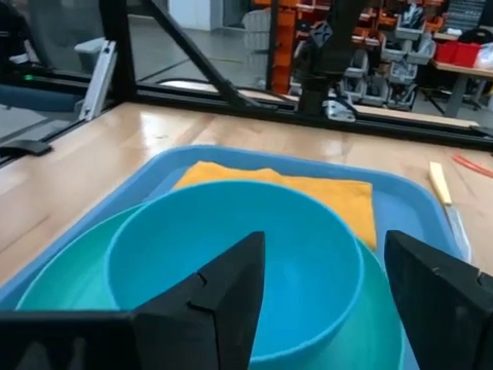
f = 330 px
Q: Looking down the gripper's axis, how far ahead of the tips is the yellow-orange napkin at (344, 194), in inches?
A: About 10.7 in along the axis.
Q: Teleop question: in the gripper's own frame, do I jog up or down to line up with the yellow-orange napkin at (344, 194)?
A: Shift down.
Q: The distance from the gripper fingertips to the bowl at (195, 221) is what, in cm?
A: 16.0 cm in a straight line.
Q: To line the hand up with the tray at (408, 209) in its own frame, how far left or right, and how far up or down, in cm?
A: The in-plane displacement from the gripper axis to the tray at (408, 209) amounts to 13.2 cm right and 11.3 cm down.
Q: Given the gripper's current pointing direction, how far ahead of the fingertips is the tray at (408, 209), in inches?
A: About 11.0 in along the axis.
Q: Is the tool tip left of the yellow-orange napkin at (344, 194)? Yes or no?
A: Yes.
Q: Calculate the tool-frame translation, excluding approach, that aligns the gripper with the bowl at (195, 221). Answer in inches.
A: The gripper should go 3.3 in left and 2.2 in down.
